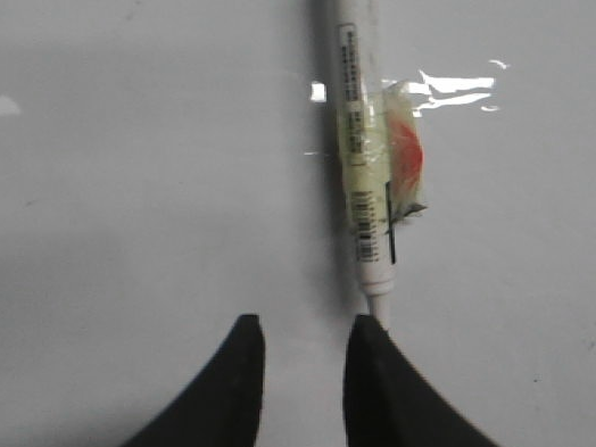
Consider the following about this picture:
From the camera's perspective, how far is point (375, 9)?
0.574 feet

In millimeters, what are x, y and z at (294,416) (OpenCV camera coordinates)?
(-1, 75, 222)

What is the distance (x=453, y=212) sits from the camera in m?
0.207

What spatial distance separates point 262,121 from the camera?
196 mm

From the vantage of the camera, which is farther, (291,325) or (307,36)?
(291,325)

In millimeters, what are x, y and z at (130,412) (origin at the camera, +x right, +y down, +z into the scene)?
(-63, 71, 217)

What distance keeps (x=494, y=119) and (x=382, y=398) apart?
5.69 inches

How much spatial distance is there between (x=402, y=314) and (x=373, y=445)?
13.8 cm

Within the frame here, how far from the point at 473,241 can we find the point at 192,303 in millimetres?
107

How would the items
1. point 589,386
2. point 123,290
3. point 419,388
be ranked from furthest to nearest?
point 589,386, point 123,290, point 419,388

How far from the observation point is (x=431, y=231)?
20.9 cm

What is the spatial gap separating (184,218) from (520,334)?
0.136 meters

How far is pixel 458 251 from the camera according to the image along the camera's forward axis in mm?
211

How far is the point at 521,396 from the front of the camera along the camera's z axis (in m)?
0.227

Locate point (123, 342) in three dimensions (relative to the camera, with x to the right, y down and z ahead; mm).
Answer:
(-64, 44, 211)

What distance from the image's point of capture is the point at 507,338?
0.220 metres

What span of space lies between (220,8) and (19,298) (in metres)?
0.124

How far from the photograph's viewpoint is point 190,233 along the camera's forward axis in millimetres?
204

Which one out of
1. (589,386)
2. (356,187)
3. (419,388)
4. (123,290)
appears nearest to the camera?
(419,388)

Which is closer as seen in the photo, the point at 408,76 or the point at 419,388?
the point at 419,388

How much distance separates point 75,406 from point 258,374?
0.154 meters

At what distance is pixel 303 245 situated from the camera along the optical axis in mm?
207
